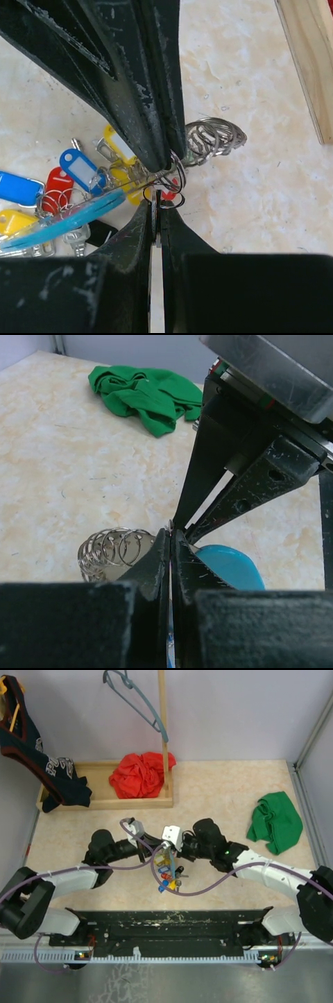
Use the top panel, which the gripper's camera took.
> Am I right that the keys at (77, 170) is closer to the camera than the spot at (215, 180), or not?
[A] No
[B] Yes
[B]
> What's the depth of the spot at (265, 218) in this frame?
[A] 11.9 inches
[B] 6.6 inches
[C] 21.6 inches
[A]
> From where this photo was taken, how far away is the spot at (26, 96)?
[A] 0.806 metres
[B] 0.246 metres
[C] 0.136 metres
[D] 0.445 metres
[B]
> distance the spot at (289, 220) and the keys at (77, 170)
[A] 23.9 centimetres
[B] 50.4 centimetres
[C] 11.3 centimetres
[A]
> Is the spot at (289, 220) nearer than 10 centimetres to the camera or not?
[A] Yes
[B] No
[B]
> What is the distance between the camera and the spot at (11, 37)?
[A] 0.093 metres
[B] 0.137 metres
[A]
